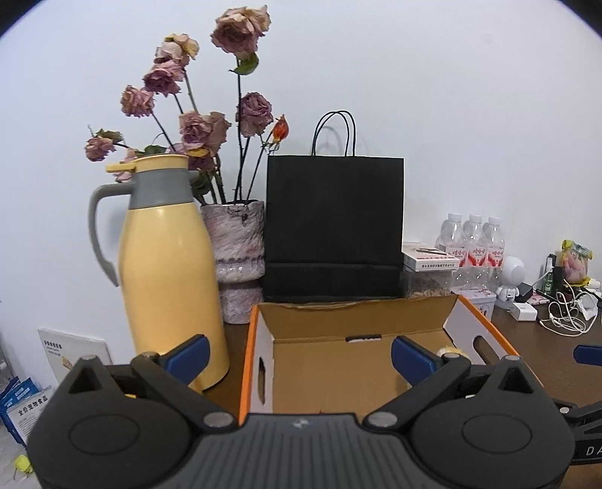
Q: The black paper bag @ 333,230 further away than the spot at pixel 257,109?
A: Yes.
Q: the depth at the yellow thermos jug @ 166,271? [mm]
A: 297 millimetres from the camera.
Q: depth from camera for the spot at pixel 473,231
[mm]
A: Estimated at 575 millimetres.
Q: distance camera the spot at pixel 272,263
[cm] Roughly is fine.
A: It's roughly 52 centimetres from the lens.
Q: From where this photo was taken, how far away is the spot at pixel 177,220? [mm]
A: That's 306 millimetres.
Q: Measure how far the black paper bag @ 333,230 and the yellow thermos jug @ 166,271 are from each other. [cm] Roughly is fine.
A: Just about 30 centimetres.
